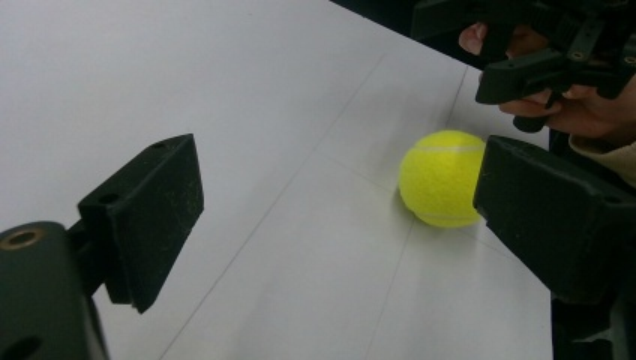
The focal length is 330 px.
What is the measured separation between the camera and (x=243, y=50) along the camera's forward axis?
0.320 m

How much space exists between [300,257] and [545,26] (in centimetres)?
22.4

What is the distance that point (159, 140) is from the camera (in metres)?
0.230

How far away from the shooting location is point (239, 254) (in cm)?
19.4

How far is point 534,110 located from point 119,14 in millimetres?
381

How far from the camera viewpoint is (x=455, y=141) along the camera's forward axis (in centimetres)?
20.6

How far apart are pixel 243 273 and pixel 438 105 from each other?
0.265m

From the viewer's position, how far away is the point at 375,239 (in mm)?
223

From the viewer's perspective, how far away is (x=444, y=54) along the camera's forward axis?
415mm

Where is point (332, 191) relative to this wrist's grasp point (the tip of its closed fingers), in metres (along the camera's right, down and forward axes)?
(0.006, 0.013, 0.132)

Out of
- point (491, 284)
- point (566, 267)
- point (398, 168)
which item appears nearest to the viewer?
point (566, 267)

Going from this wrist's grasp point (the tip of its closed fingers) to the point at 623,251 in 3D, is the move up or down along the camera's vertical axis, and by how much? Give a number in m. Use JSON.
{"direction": "down", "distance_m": 0.019}

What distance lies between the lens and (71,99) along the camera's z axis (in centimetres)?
23.3

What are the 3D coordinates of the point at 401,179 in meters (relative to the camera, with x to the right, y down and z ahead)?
(0.058, -0.001, 0.225)

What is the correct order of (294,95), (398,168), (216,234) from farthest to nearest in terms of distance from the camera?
1. (294,95)
2. (398,168)
3. (216,234)

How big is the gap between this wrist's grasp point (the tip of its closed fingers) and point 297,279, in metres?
0.108

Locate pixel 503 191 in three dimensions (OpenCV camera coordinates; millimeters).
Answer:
(53, 3, 92)

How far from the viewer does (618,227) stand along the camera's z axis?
0.066m

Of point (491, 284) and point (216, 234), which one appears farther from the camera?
point (491, 284)

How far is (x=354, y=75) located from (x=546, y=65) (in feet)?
0.630

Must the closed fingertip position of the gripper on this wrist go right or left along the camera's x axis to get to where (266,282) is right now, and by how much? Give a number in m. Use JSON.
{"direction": "left", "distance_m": 0.034}

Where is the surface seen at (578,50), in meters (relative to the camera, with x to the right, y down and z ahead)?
(0.141, -0.070, 0.174)

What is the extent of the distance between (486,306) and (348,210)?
0.360 ft

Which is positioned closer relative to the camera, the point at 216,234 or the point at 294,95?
the point at 216,234

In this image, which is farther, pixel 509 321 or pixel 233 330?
pixel 509 321

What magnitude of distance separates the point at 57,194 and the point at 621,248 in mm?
248

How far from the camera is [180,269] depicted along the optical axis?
181 mm
